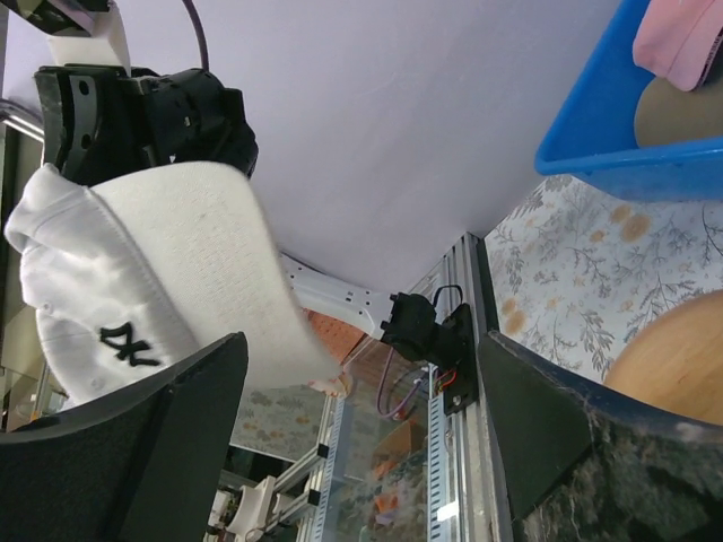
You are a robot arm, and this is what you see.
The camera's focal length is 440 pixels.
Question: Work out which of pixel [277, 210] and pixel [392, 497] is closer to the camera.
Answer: Pixel [392, 497]

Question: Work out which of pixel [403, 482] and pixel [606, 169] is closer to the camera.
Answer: Pixel [606, 169]

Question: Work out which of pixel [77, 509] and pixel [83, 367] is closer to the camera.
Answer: Pixel [77, 509]

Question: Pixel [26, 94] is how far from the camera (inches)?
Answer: Approximately 33.8 inches

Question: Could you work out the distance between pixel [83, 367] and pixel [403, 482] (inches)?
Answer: Approximately 22.8 inches

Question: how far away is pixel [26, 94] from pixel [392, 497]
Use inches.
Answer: Approximately 40.0 inches

